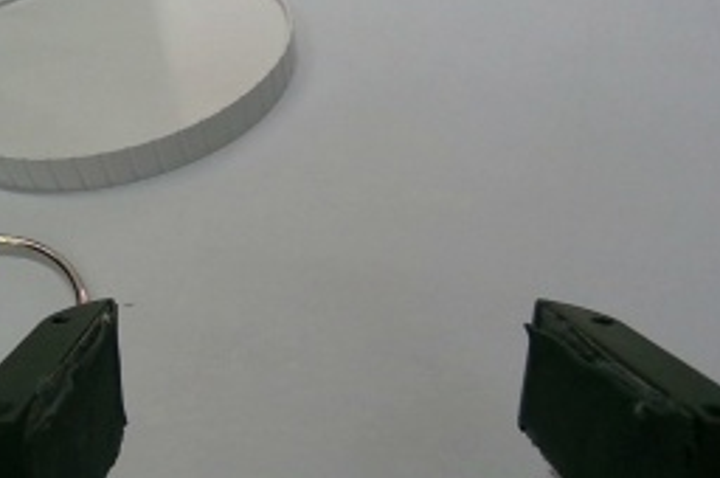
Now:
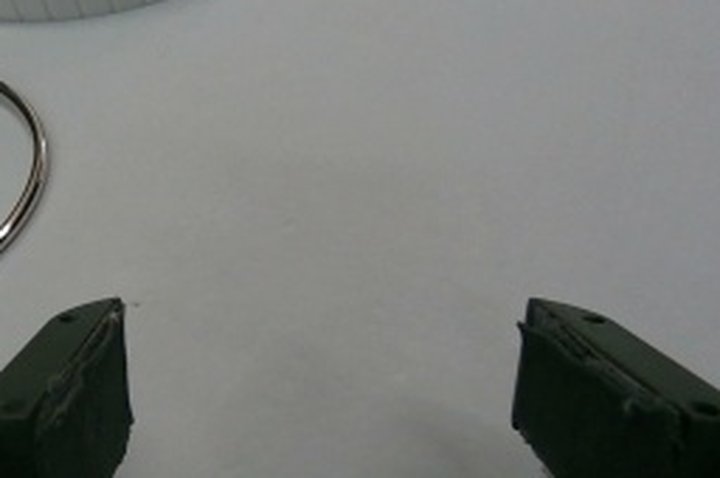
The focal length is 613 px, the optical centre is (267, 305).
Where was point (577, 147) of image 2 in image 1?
[531, 275]
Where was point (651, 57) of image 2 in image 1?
[588, 192]
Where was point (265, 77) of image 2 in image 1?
[266, 228]
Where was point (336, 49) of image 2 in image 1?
[323, 200]
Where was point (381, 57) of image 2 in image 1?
[361, 206]
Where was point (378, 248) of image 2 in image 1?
[368, 374]
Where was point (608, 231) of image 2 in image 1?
hidden
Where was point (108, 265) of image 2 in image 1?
[142, 401]
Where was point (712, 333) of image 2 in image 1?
hidden
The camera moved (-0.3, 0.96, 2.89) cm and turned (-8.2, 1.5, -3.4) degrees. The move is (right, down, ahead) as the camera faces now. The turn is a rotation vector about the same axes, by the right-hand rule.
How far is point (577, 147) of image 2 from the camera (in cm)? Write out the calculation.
Match in image 1: (531, 275)
Lens distortion: small
With the camera's turn undone = (531, 275) rotated by (8.2, -1.5, 3.4) degrees = (520, 202)
Shift in x = 520 - 577 = -57 px
Pixels from centre = 520 - 267 = 253 px
Depth = (focal length * move right - pixels from centre * move ahead) / shift = (613 * (-0.3) - 253 * 2.89) / (-57) = (-183.9 - 731.17) / (-57) = -915.07 / (-57) = 16.1 cm
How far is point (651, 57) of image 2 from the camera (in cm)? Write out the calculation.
Match in image 1: (588, 192)
Lens distortion: small
With the camera's turn undone = (588, 192) rotated by (8.2, -1.5, 3.4) degrees = (588, 120)
Shift in x = 588 - 651 = -63 px
Pixels from centre = 588 - 267 = 321 px
Depth = (focal length * move right - pixels from centre * move ahead) / shift = (613 * (-0.3) - 321 * 2.89) / (-63) = (-183.9 - 927.69) / (-63) = -1111.59 / (-63) = 17.6 cm
